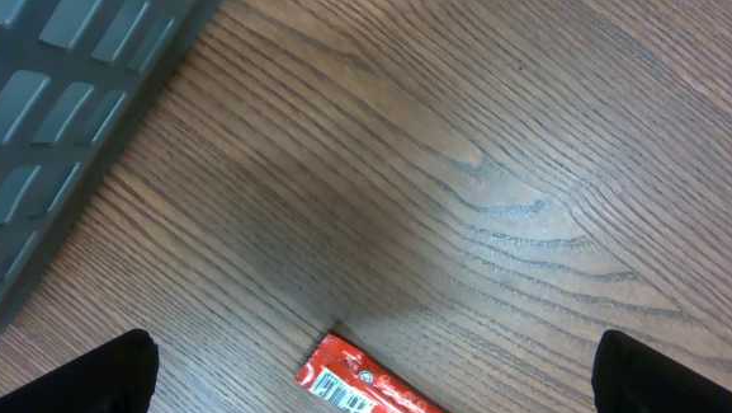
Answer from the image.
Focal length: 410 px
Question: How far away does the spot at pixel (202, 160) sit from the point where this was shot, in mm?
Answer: around 221 mm

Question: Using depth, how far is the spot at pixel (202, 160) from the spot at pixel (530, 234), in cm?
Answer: around 17.8 cm

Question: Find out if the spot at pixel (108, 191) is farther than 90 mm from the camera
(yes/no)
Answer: yes

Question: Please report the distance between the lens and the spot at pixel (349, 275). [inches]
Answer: around 8.7 in

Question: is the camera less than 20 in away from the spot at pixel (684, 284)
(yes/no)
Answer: yes

